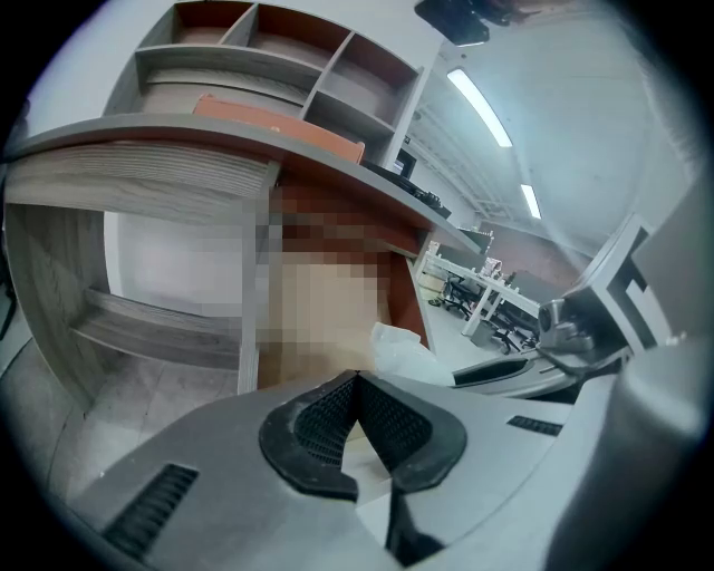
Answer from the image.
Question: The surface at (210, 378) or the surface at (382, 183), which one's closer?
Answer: I'd say the surface at (382, 183).

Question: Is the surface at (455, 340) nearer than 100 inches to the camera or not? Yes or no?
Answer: Yes

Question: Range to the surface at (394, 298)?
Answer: The depth is 10.1 inches.

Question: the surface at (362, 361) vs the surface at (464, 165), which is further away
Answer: The surface at (464, 165), by depth.

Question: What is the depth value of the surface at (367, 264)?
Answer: About 10.9 inches.

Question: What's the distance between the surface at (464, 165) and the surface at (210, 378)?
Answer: 174.9 inches or so.

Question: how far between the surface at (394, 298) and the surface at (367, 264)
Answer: 2.8 inches or so.

